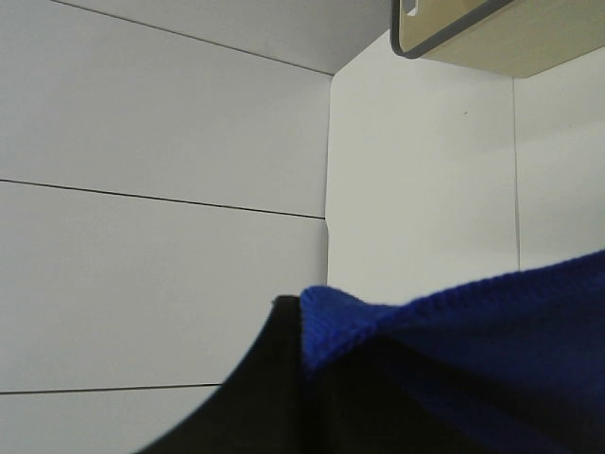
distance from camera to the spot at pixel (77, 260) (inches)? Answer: 36.6 inches
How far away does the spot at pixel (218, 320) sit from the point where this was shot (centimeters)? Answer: 104.8 centimeters
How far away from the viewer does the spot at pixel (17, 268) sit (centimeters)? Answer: 87.9 centimeters
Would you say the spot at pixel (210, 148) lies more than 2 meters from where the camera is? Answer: no
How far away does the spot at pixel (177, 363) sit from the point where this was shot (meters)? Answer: 0.991 meters
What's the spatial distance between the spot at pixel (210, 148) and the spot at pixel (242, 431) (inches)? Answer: 41.9 inches
